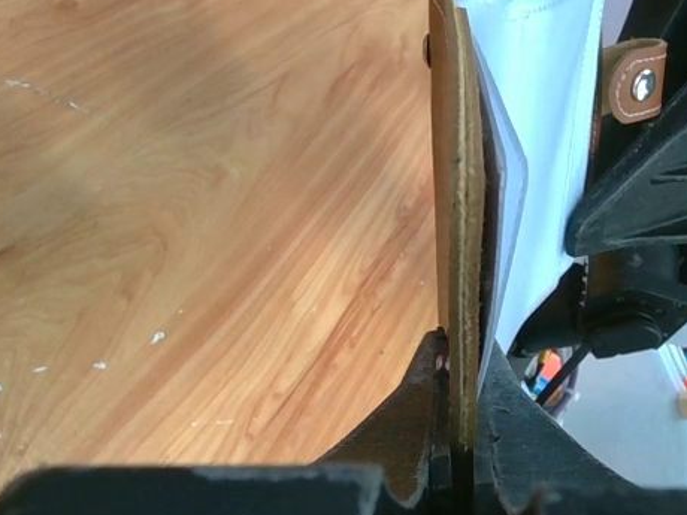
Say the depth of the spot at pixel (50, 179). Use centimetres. Looks like 27.0 cm.
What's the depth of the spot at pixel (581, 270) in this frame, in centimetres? Maybe 44.1 cm.
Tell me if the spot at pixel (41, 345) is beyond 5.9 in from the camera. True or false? true
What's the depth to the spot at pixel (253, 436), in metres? About 0.312 m.
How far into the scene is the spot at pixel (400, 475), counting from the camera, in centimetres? It's about 7.2 cm away.
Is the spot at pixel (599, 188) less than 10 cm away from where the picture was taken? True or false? false
